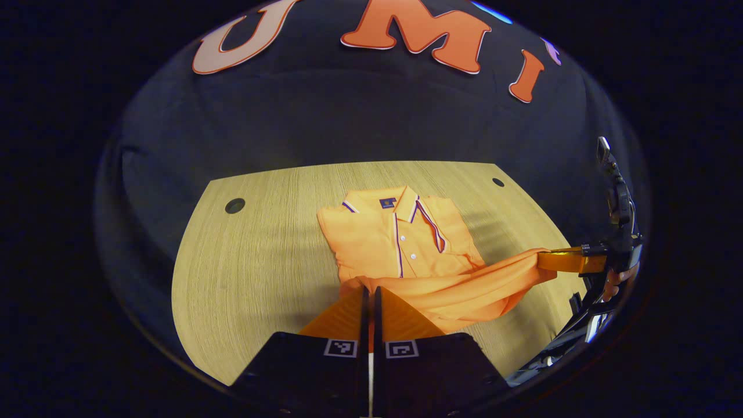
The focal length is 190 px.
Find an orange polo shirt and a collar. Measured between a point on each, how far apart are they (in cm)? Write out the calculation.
Orange polo shirt: at (396, 233), depth ≈ 35.6 cm
Collar: at (362, 201), depth ≈ 42.0 cm
Difference across the image ≈ 10.1 cm
Depth difference = 42.0 - 35.6 = 6.4 cm
Distance = √(difference across the image² + depth difference²) = √(10.1² + 6.4²) = 12.0 cm
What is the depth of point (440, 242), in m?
0.34
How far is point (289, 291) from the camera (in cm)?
25.4
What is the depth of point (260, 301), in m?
0.23
